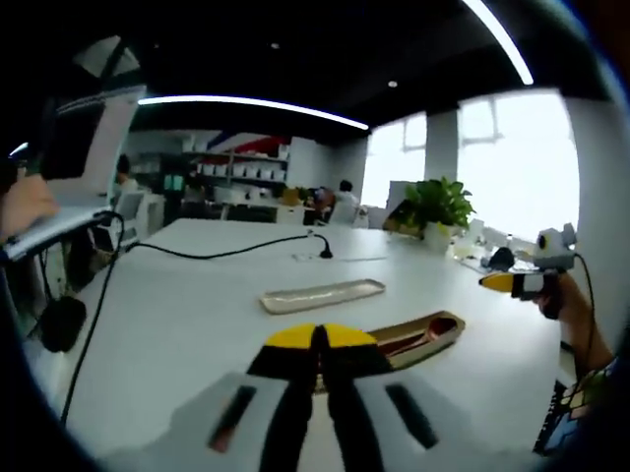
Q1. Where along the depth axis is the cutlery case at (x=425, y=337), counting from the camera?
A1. roughly 21.7 cm

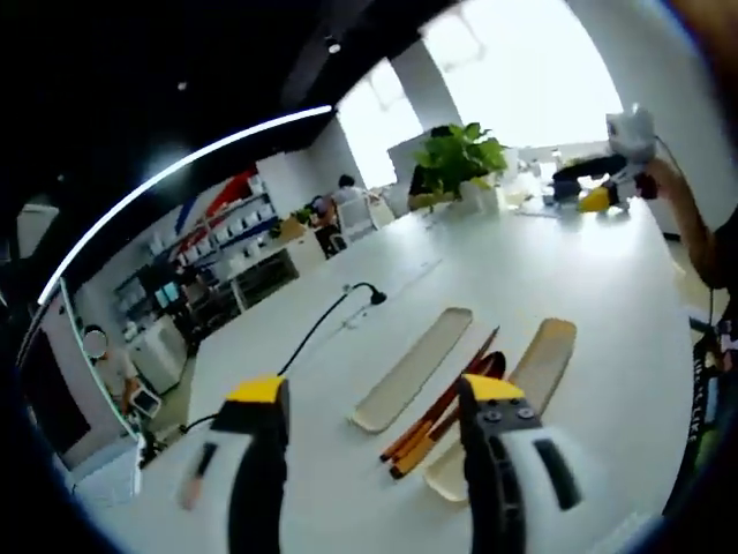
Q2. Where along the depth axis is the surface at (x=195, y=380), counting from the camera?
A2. roughly 49.3 cm

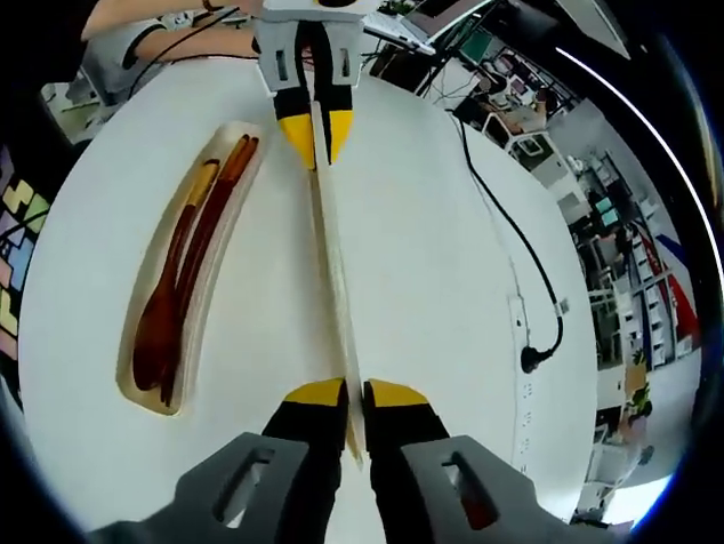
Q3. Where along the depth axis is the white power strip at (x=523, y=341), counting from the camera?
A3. roughly 26.3 cm

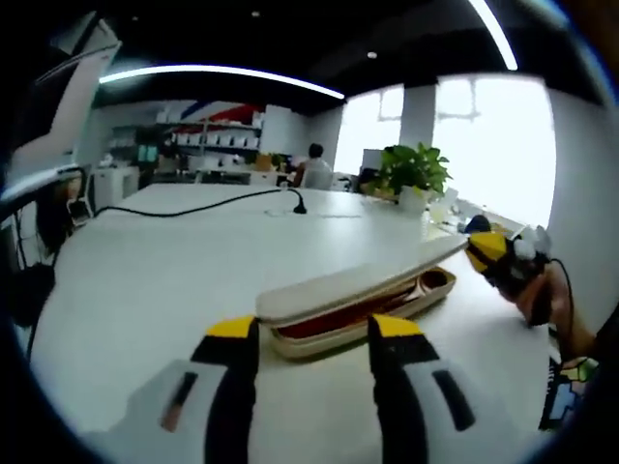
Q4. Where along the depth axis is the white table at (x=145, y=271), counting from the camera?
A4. roughly 16.1 cm

